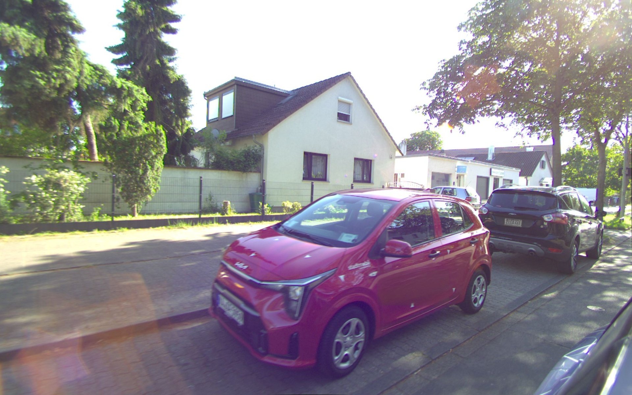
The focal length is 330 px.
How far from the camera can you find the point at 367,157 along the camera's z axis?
17.5 metres

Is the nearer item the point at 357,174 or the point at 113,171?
the point at 113,171

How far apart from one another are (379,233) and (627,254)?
8.20 meters

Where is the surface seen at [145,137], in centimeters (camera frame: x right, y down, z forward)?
(-460, -150, 903)

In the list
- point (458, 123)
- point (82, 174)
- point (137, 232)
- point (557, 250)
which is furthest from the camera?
point (458, 123)

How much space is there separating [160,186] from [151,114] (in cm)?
319

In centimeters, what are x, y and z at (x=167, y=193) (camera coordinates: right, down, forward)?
(-495, 0, 1120)

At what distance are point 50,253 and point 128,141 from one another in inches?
161

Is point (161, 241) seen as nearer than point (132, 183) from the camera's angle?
Yes

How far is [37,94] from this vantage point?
7.75 m

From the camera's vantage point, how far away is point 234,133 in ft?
48.0

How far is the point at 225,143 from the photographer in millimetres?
15180

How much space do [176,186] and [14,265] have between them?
6.84 m

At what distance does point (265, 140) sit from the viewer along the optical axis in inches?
524

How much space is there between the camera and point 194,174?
11.8m

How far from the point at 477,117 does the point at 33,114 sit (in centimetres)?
1543

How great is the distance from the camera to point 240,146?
14977mm

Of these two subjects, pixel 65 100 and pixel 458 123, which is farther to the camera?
pixel 458 123

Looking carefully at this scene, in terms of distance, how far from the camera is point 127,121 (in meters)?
10.0

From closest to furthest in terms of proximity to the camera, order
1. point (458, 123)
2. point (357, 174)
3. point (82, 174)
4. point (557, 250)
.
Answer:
point (557, 250) < point (82, 174) < point (458, 123) < point (357, 174)

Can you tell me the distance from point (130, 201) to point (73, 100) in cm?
337

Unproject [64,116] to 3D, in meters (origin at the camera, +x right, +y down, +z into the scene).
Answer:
(-6.98, -2.11, 9.21)

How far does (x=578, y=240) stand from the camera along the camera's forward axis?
249 inches
